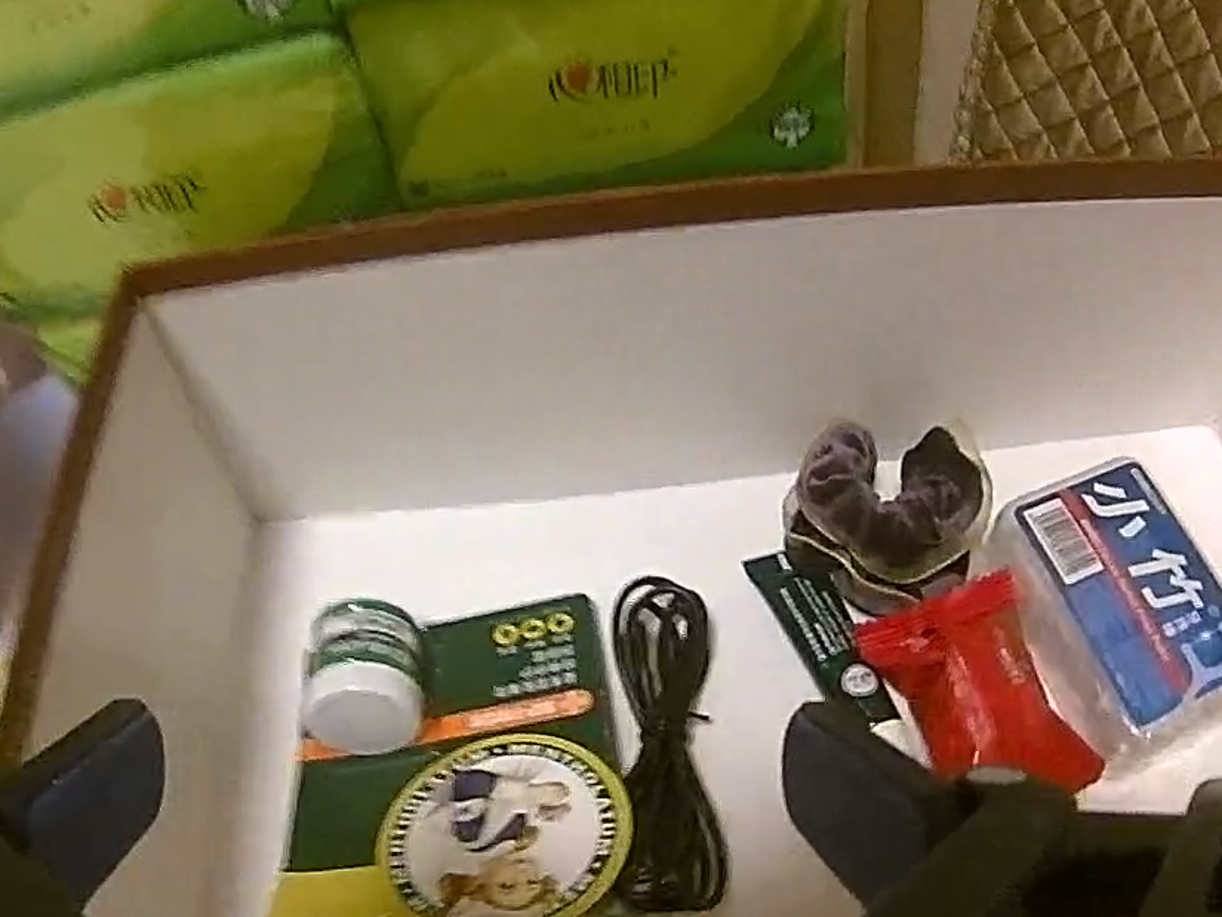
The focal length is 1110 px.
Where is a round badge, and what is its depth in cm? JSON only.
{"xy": [508, 840], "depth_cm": 27.3}
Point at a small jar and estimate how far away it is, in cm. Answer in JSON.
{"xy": [368, 659], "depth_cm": 29.6}
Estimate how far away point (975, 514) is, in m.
0.296
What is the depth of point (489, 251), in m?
0.286
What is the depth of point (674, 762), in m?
0.283
